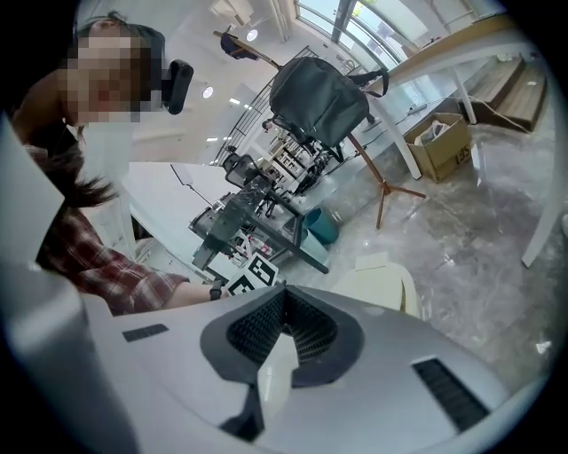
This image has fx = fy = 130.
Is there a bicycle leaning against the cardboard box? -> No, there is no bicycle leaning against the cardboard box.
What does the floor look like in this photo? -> The floor is grey, smooth and shiny, with a mottled look.
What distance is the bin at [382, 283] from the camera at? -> roughly 11.2 inches
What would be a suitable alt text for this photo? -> A fisheye view from a gripper shows a person in a plaid shirt at the left and a dark backpack hanging on a wooden stand in a bright room.
